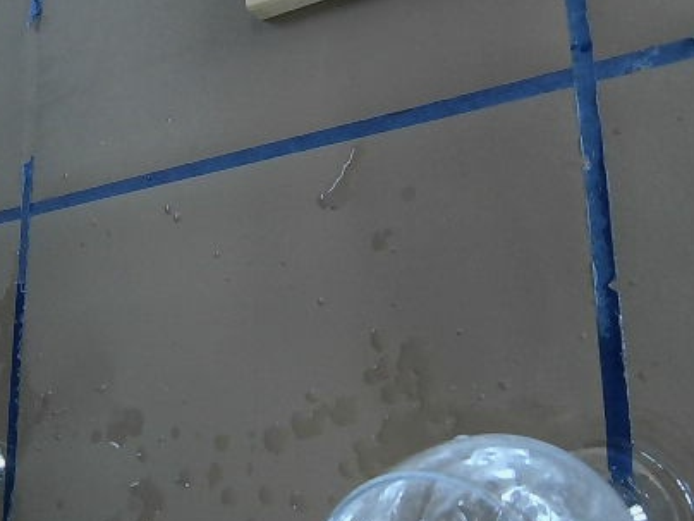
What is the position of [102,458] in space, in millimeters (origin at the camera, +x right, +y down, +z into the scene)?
(-155, 125, 496)

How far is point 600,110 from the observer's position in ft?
1.248

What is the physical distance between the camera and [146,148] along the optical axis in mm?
525

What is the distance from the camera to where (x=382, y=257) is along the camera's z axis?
1.389 ft

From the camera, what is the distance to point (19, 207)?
0.580 metres

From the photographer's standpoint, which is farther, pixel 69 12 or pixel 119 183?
pixel 69 12

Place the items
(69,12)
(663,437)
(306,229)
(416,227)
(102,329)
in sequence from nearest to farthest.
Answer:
(663,437)
(416,227)
(306,229)
(102,329)
(69,12)

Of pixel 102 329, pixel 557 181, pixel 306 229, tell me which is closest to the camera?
pixel 557 181

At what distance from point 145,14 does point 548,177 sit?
316mm

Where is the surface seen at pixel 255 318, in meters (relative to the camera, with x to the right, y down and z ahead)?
(-0.053, 0.034, 0.456)

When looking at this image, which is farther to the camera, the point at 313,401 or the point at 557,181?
the point at 313,401

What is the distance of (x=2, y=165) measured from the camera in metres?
0.599

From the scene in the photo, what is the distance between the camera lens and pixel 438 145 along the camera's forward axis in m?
0.418

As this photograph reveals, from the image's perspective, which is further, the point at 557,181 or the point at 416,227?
the point at 416,227

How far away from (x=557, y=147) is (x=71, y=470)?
35.9 cm

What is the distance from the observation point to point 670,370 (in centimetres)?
34.6

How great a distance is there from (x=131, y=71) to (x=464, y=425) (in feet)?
1.102

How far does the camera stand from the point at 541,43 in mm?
401

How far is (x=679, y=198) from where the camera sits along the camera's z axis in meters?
0.356

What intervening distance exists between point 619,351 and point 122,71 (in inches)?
14.92

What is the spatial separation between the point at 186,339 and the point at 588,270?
0.239m

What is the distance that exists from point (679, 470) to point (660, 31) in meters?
0.196

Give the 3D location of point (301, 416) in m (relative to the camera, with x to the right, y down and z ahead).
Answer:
(-0.025, 0.085, 0.430)
